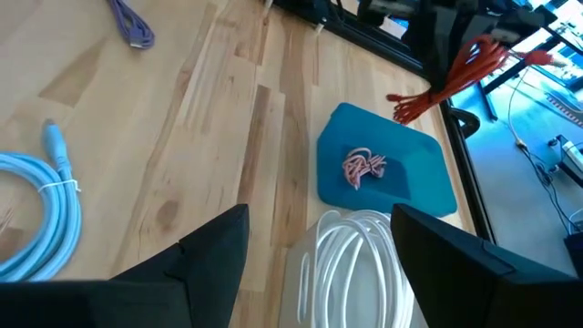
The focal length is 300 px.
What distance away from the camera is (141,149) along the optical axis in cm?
30.6

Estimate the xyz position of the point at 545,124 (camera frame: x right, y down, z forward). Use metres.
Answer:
(2.823, -0.459, 3.328)

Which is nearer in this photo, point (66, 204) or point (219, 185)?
point (66, 204)

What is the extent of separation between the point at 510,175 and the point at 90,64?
2.967 metres

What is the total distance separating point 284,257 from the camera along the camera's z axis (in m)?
0.321

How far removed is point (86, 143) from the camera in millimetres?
284

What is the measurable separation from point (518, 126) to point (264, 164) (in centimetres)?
350.5

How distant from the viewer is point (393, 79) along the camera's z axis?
24.10 inches

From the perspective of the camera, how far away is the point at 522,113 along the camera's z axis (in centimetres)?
319.6

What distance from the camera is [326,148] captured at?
382 millimetres

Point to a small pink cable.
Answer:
(362,166)

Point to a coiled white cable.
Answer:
(345,295)

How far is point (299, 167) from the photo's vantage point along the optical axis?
0.389 metres

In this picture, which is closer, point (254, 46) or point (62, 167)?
point (62, 167)

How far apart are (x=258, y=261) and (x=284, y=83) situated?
0.894 ft

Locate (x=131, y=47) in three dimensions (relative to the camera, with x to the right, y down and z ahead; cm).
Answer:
(-20.4, -14.4, 36.1)

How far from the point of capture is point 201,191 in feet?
1.029

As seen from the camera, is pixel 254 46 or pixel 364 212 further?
pixel 254 46

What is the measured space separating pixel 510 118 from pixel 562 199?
0.877m
